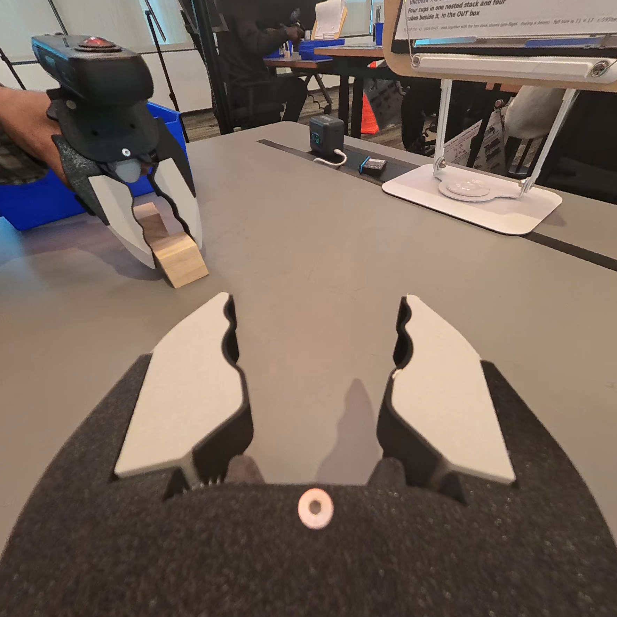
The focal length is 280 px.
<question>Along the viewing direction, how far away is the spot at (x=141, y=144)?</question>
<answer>262 mm.</answer>
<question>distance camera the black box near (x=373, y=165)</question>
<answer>511 mm.</answer>
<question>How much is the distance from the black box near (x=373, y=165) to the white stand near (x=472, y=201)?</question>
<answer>189 mm.</answer>
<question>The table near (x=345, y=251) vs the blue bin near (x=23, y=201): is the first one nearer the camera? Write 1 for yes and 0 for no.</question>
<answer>1</answer>
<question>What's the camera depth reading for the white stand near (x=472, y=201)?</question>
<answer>408 mm.</answer>
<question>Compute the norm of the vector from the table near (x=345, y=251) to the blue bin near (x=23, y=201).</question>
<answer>445 mm.</answer>
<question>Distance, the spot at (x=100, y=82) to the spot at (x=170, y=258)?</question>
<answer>139 mm.</answer>
